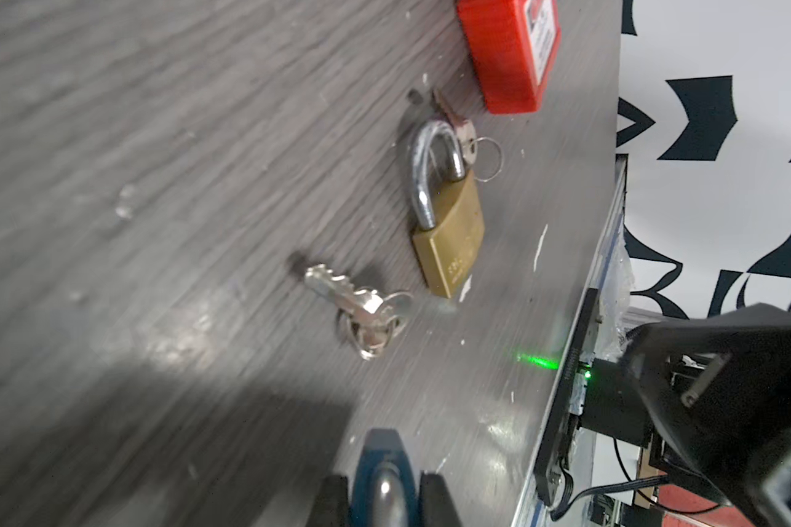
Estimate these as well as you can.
Input: Looking from the camera, where would a wedge on the silver key at (x=374, y=315) stop it from drifting sideways into the red padlock at (x=506, y=2), left or right?
Output: right
Input: If this photo were flipped top to bottom, would the red padlock at (x=506, y=2) appear to the left or right of the silver key at (x=374, y=315)?
Output: right
